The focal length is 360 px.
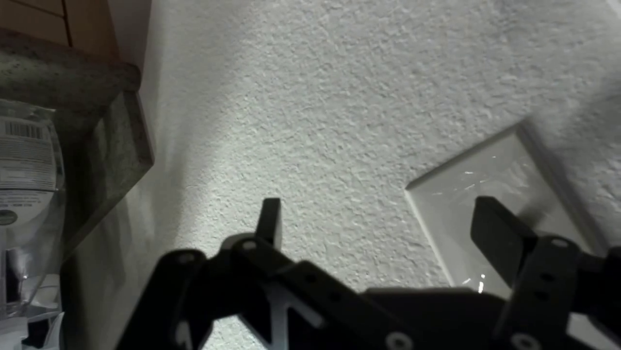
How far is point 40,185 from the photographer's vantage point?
1.240ft

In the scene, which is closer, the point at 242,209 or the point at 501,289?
the point at 501,289

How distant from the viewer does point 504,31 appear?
0.612ft

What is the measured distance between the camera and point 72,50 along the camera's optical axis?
15.06 inches

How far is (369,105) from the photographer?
0.768 ft

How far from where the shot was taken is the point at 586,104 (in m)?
0.16

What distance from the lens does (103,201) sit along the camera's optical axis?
0.45 meters

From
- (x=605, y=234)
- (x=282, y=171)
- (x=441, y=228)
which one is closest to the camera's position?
(x=605, y=234)

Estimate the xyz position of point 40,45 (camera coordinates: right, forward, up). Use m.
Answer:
(-0.275, 0.360, 0.131)

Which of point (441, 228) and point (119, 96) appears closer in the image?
point (441, 228)

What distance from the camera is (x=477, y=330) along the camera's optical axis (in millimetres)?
83

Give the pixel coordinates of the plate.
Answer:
(490, 177)

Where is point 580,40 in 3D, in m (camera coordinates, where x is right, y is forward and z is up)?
(0.125, 0.167, 0.063)

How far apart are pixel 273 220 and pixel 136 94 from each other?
38.2cm

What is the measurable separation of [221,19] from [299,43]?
0.11 metres

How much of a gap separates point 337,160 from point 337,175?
11mm

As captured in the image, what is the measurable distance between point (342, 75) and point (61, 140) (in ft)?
1.36

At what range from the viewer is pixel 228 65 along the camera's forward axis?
328 mm
